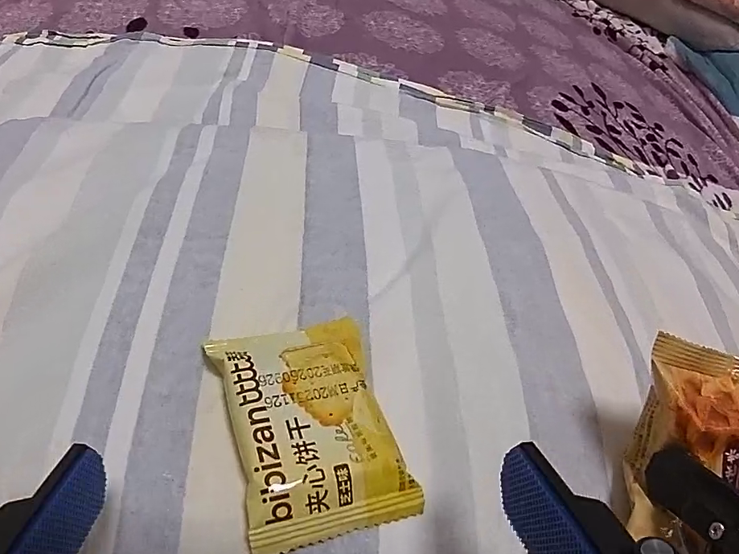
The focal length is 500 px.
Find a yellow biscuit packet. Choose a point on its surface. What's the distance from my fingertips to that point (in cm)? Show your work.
Where the fingertips would meet: at (297, 441), depth ≈ 13.1 cm
Yellow biscuit packet: at (313, 436), depth ≈ 14.0 cm
Ahead = object depth - fingertip depth = 14.0 - 13.1 = 0.9 cm
Right of the fingertips ≈ 0.4 cm
Down from the fingertips ≈ 0.1 cm
Total distance = sqrt(ahead^2 + right^2 + down^2) = sqrt(0.9^2 + 0.4^2 + 0.1^2) = 1.0 cm
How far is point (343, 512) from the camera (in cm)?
13.3
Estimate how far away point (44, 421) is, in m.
0.142
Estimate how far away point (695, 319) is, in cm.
21.6
